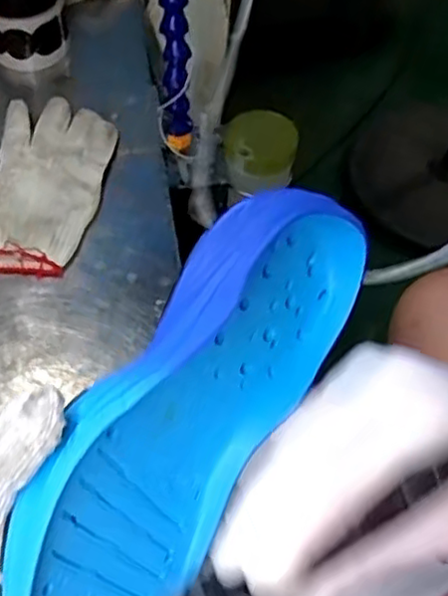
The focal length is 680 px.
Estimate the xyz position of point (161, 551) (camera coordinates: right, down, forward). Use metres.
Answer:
(-0.027, 0.111, 0.289)

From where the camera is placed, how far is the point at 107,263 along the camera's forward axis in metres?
0.582

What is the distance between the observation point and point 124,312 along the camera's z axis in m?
0.562

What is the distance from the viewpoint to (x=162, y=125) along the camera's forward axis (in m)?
0.655

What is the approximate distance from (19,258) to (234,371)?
1.046ft

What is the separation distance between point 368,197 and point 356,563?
1.599 meters

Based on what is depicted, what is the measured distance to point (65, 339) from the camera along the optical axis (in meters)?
0.543

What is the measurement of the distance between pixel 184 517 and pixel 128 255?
32.2 centimetres

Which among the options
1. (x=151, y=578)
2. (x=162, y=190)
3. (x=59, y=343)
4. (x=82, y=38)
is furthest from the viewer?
(x=82, y=38)

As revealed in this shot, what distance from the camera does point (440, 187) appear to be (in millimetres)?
1731

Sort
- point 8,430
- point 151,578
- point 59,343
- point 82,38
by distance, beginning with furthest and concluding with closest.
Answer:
point 82,38
point 59,343
point 151,578
point 8,430

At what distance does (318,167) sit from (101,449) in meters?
1.505

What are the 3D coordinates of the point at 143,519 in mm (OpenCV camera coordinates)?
(-34, 95, 285)

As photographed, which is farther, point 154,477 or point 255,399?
point 255,399

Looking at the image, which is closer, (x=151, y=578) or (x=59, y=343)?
(x=151, y=578)

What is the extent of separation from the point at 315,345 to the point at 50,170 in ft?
1.215

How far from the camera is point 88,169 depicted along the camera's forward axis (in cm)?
62.3

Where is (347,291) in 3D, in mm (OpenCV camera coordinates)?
(58, -3, 332)

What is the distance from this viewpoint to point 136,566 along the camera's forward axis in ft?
0.925

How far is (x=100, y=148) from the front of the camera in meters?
0.637

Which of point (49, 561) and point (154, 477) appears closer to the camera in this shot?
point (49, 561)

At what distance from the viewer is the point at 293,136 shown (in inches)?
29.24

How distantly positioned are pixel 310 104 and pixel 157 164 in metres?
1.038
